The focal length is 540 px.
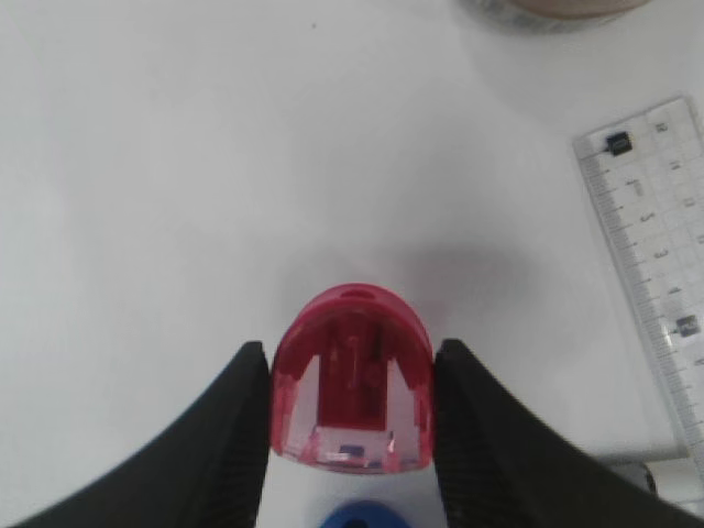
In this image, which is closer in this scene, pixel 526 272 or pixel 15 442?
pixel 526 272

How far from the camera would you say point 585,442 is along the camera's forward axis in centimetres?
15.5

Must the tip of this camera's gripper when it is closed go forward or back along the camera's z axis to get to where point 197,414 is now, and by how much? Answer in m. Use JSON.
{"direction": "back", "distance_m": 0.035}

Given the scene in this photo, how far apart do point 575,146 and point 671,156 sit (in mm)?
23

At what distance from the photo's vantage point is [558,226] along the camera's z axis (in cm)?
14.4

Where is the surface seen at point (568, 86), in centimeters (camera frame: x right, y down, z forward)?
(5.4, -3.9, 13.6)

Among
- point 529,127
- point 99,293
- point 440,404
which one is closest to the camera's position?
point 440,404

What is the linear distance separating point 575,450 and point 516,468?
0.037 ft

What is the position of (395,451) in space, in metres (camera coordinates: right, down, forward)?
(0.009, 0.045, 0.118)

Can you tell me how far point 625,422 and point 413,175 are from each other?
0.301 ft

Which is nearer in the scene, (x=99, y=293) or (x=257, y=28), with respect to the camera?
(x=257, y=28)

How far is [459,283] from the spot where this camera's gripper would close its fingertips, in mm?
44

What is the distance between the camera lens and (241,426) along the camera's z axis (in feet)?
0.29

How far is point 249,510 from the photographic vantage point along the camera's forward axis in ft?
0.31

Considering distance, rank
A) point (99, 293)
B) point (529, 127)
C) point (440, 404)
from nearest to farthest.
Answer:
point (440, 404), point (529, 127), point (99, 293)

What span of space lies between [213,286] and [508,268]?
0.275 ft

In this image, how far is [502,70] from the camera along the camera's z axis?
0.450 feet

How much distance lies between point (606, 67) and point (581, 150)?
0.02m

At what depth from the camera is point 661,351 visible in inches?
5.76

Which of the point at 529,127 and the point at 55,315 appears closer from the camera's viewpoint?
the point at 529,127

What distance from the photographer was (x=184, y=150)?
0.492 feet

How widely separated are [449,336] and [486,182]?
0.146 ft

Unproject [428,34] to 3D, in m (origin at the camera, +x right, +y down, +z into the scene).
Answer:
(0.019, -0.053, 0.137)

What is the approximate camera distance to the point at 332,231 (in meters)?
0.15

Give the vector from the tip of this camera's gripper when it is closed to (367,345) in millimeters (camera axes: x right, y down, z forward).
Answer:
(4, -3, -5)

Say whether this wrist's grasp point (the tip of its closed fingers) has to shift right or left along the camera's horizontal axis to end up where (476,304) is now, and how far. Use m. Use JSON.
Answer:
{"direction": "right", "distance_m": 0.035}

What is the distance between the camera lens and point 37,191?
0.16 m
